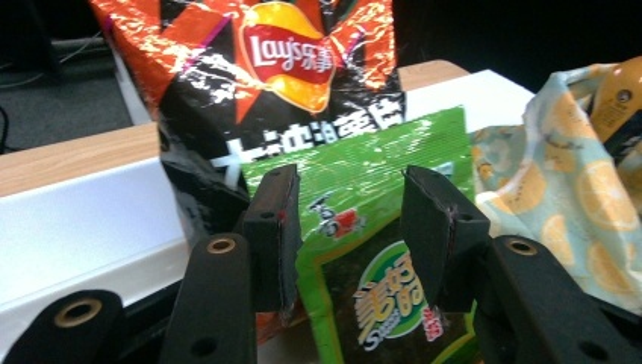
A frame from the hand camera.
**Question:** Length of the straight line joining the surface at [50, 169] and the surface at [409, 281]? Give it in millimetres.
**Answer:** 331 mm

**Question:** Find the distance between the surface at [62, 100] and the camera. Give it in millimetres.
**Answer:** 1334 mm

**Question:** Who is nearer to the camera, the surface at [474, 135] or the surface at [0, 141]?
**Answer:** The surface at [474, 135]

